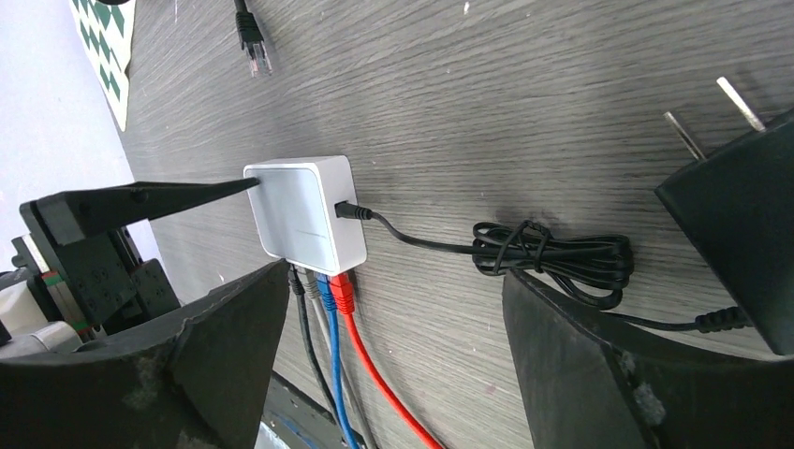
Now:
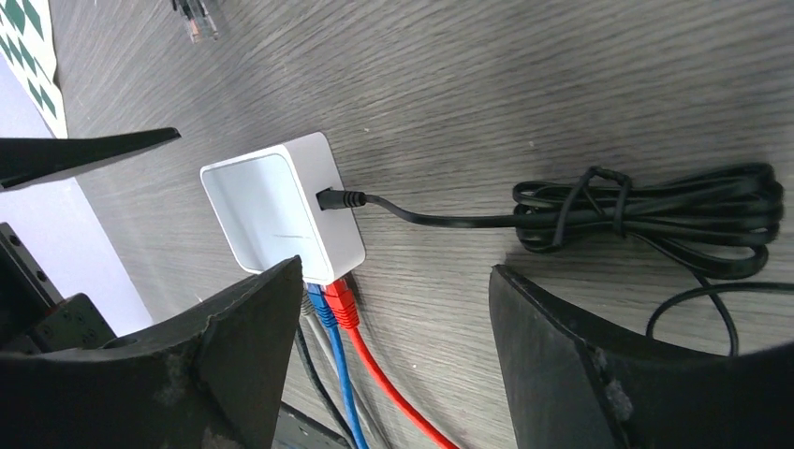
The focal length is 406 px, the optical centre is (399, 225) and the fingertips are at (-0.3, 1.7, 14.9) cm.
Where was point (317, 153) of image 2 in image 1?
[339, 172]
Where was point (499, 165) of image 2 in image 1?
[461, 205]
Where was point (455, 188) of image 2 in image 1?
[431, 216]
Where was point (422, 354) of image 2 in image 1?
[397, 342]
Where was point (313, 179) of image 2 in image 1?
[334, 192]
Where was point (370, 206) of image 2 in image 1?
[372, 220]
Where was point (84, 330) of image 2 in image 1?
[158, 286]
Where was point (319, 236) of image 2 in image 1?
[332, 237]
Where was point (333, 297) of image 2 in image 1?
[336, 287]
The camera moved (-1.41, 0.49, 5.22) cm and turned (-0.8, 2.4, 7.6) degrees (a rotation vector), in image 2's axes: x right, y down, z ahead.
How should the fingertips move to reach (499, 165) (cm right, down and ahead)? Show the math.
Same point in image 1: (461, 205)
Lens distortion: small
Without the rotation = (461, 205) rotated by (0.8, -2.4, -7.6) degrees = (440, 193)
Parallax in x = 440 - 499 = -59 px
Pixels from centre = 440 - 399 = 41 px
Depth = (focal length * move right - pixels from centre * move ahead) / parallax = (406 * (-1.41) - 41 * 5.22) / (-59) = (-572.46 - 214.02) / (-59) = -786.48 / (-59) = 13.3 cm
Right of the camera = (x - centre x) * depth / focal length = (499 - 399) * 13.3 / 406 = 3.3 cm
Down from the camera = (y - centre y) * depth / focal length = (165 - 225) * 13.3 / 406 = -2.0 cm
From the fingertips = (right, down, depth) - fingertips = (3.3, -2.0, 13.3) - (-0.3, 1.7, 14.9) = (3.6, -3.7, -1.6) cm
Is that point where the fingertips would close? no
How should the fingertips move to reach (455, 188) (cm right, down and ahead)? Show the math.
Same point in image 1: (431, 216)
Lens distortion: small
Without the rotation = (431, 216) rotated by (0.8, -2.4, -7.6) degrees = (412, 207)
Parallax in x = 412 - 455 = -43 px
Pixels from centre = 412 - 399 = 13 px
Depth = (focal length * move right - pixels from centre * move ahead) / parallax = (406 * (-1.41) - 13 * 5.22) / (-43) = (-572.46 - 67.86) / (-43) = -640.32 / (-43) = 14.9 cm
Right of the camera = (x - centre x) * depth / focal length = (455 - 399) * 14.9 / 406 = 2.1 cm
Down from the camera = (y - centre y) * depth / focal length = (188 - 225) * 14.9 / 406 = -1.4 cm
From the fingertips = (right, down, depth) - fingertips = (2.1, -1.4, 14.9) - (-0.3, 1.7, 14.9) = (2.4, -3.1, 0.0) cm
Is that point where the fingertips would close? no
